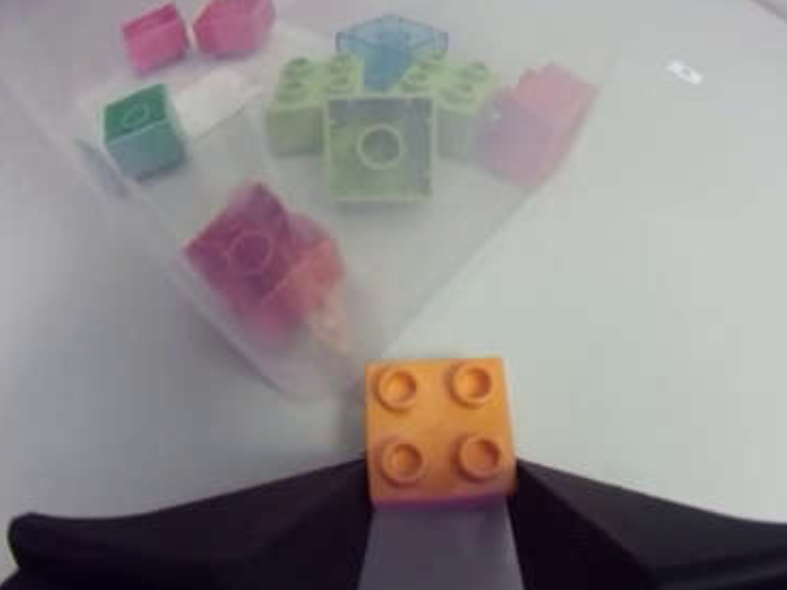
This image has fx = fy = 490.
Test: the orange duplo brick width greater than 5 centimeters? no
How far off is the orange duplo brick from whoever took this picture? Reply in plain English. Maybe 9.7 centimeters.
